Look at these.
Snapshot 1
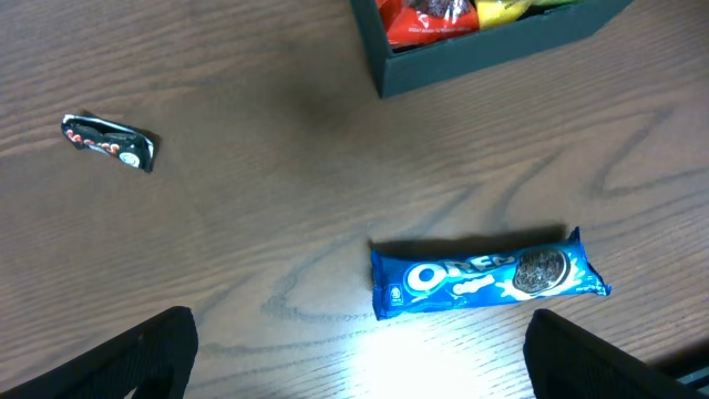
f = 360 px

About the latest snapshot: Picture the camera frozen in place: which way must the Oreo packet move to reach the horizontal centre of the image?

Left

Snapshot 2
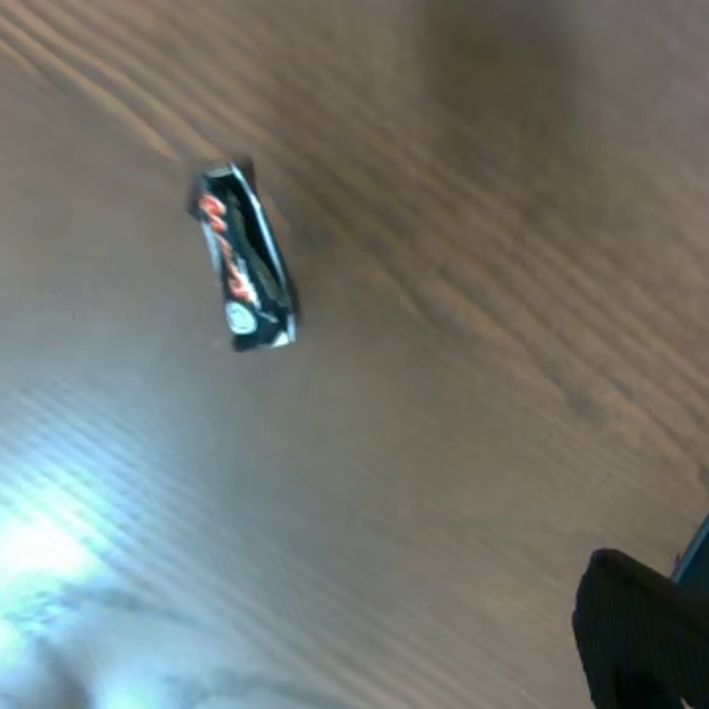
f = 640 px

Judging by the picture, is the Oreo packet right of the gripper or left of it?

Left

